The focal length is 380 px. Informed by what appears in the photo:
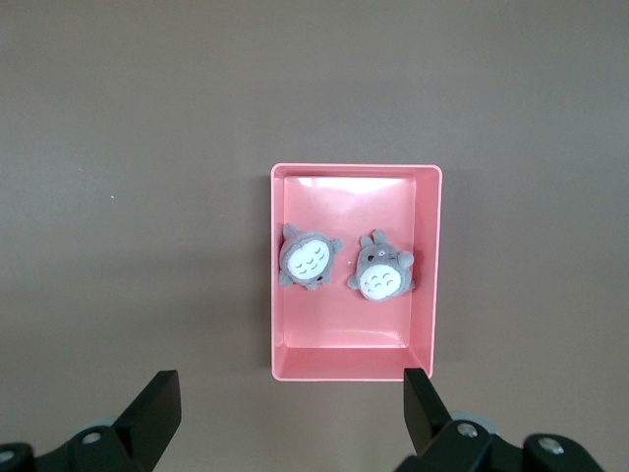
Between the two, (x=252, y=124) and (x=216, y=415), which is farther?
(x=216, y=415)

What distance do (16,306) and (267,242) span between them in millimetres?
452

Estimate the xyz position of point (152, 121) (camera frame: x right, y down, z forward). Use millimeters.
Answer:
(-267, -189, 615)

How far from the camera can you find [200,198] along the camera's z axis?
2.068 ft

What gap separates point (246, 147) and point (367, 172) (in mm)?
201

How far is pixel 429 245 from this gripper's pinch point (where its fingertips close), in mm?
451

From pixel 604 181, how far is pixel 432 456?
715 mm

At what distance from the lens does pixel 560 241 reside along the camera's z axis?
63.9 centimetres

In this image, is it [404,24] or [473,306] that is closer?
[404,24]

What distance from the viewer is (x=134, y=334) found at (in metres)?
0.658

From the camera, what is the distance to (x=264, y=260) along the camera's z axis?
64.4cm

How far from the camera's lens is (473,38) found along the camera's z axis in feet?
1.967

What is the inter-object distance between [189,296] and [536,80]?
2.212 feet

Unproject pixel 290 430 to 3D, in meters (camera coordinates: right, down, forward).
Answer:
(-0.048, 0.346, 0.680)

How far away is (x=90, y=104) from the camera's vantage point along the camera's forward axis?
61.1 centimetres

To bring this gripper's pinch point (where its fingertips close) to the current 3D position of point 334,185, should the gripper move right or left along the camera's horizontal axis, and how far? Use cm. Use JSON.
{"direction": "right", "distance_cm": 4.0}

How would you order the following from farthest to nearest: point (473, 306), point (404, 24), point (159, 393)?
point (473, 306) > point (404, 24) > point (159, 393)

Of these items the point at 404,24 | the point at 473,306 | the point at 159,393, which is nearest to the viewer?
the point at 159,393

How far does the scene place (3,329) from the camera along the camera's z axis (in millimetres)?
657

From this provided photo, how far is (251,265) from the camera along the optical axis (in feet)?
2.114

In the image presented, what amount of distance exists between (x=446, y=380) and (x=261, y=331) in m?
0.337

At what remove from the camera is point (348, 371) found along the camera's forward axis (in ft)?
1.948

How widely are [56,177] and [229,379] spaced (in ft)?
1.471

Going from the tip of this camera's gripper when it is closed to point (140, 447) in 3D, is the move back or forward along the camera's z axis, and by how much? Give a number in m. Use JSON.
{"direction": "back", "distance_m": 0.047}

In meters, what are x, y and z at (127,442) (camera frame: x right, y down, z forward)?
(-0.056, 0.061, 0.112)

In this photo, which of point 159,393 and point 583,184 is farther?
point 583,184

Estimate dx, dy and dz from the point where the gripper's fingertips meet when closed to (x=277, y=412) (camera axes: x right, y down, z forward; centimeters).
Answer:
(-5.9, 25.3, 51.2)
